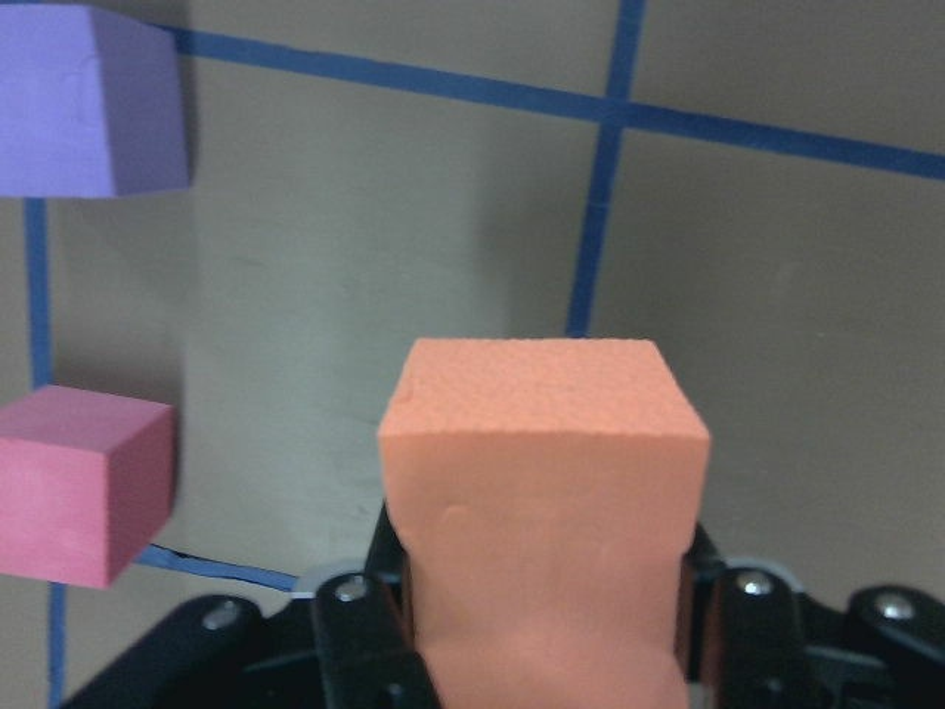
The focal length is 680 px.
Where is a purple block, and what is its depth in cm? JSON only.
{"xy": [90, 81], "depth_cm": 21.9}
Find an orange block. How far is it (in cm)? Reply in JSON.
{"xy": [542, 458], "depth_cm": 11.7}
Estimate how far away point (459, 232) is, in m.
0.284
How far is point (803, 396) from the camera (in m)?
0.293
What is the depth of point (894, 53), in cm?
26.0
